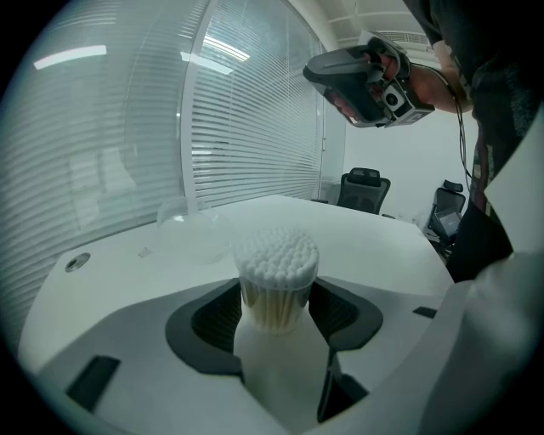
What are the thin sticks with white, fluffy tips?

They are cotton swabs.

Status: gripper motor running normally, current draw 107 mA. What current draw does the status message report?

107 mA

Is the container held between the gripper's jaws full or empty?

Full

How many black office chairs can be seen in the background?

There are two black office chairs.

Work out how far the white table at (374, 247) is from the camera's viewpoint.

190 millimetres

Work out which of the point at (315, 192) and the point at (203, 151) is closer to the camera.

the point at (203, 151)

Give an estimate of the distance between the point at (203, 151) and the white table at (374, 247).

507 millimetres

From where the camera sits, does the point at (323, 132) lie nearer than the point at (288, 186)? Return a boolean.

false

